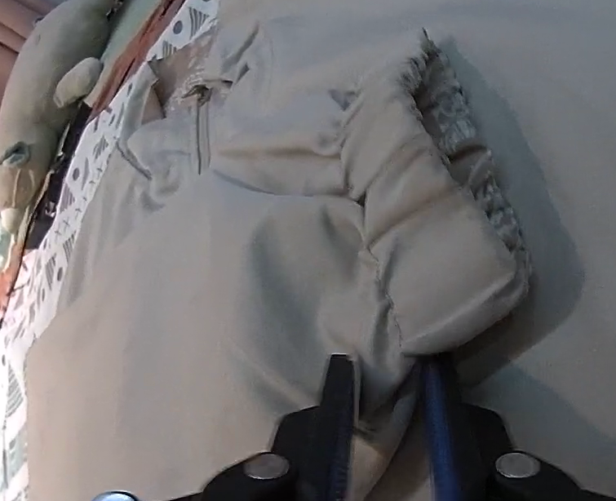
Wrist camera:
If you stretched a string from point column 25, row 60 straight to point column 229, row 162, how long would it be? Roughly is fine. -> 42 inches
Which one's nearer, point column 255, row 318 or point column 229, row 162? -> point column 255, row 318
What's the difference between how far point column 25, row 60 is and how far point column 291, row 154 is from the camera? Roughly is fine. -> 32 inches
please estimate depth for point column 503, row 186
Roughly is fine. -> 5 inches
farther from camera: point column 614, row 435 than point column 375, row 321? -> no
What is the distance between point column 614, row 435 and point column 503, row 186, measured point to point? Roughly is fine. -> 3 inches
